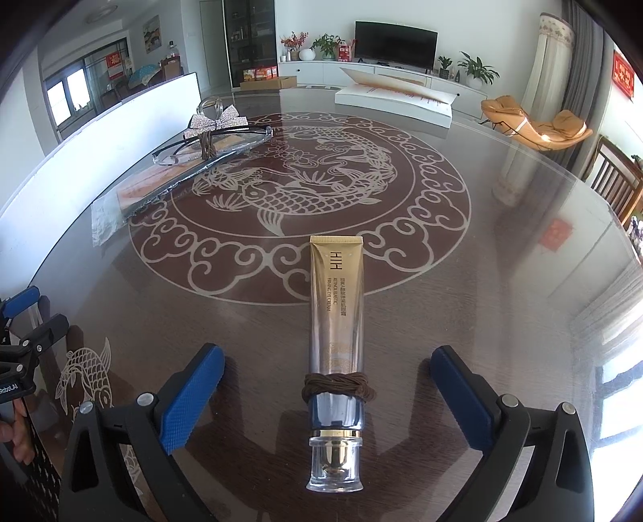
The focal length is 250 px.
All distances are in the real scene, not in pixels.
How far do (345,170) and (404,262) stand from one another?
0.116m

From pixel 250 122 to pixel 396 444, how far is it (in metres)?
0.414

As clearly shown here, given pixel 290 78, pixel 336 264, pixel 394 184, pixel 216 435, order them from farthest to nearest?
pixel 290 78 → pixel 394 184 → pixel 336 264 → pixel 216 435

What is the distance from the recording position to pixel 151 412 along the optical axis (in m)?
0.054

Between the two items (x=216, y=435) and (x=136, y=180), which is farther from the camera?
(x=136, y=180)

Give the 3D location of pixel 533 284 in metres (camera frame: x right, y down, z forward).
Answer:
(0.159, 0.007, 0.140)

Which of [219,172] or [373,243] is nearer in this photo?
[373,243]

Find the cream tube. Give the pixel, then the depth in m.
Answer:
[336,321], 0.114 m

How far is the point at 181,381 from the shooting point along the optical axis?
7.3 cm

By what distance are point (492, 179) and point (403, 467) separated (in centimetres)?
29.4

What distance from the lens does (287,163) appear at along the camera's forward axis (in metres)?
0.225

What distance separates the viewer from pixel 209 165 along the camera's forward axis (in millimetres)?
221

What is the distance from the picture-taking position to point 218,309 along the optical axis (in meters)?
0.131

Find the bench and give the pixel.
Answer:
[482, 281]

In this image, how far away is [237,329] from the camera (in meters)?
0.125

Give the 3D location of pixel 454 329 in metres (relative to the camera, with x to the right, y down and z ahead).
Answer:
(0.073, 0.030, 0.124)

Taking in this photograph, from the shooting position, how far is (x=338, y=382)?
90 millimetres

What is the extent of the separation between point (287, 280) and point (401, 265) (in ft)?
0.232

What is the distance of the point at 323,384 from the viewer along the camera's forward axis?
0.090 m
